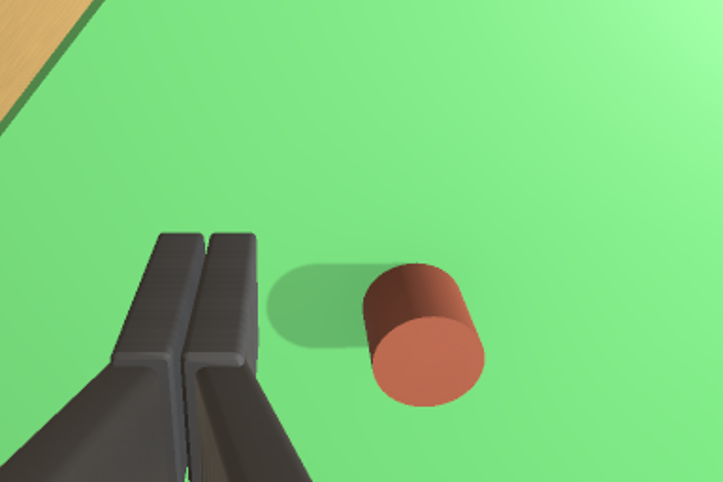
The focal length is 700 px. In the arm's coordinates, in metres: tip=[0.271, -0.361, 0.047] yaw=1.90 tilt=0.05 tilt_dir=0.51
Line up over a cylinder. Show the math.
Cylinder: pixel (420, 336)
Going straight down, the gripper lands at: (234, 152)
Error right in the image ~ 0.039 m
Error up in the image ~ -0.033 m
Image right, in the arm's axes = (cos(yaw), sin(yaw)) = (cos(1.90), sin(1.90)) = (-0.323, 0.946)
Image up, in the arm's axes = (-sin(yaw), cos(yaw)) = (-0.946, -0.323)
Move = error right * image right + error up * image up = 0.039 * (-0.323, 0.946) + (-0.033) * (-0.946, -0.323) = (0.019, 0.048) m
Goal = tip + move = (0.271, -0.361) + (0.019, 0.048) = (0.290, -0.313) m
Length of the move = sqrt(0.019**2 + 0.048**2) = 0.052 m
Lined up before moving (within 0.02 m)? 0.052 >= 0.02, so no
